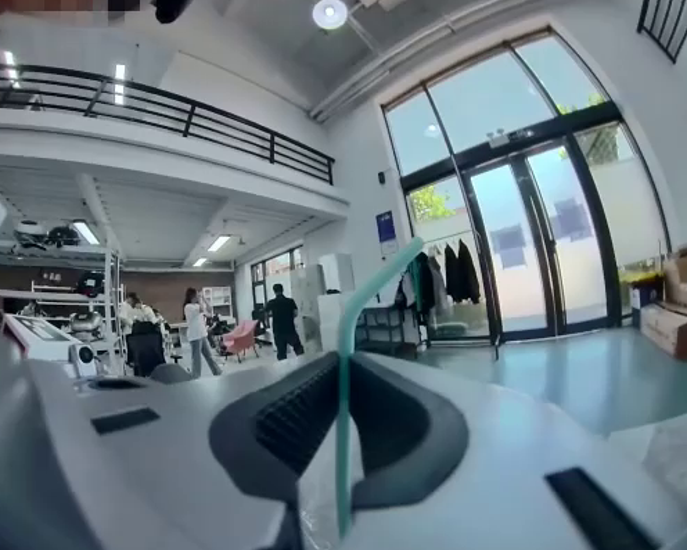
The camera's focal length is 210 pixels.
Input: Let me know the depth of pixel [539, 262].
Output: Around 202.6 centimeters.
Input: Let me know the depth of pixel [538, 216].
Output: Around 197.6 centimeters.
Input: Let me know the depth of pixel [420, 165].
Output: Around 296.8 centimeters.
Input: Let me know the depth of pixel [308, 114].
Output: Around 363.5 centimeters.
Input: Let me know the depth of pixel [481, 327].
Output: Around 258.4 centimeters.
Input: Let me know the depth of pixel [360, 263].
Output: Around 346.8 centimeters.
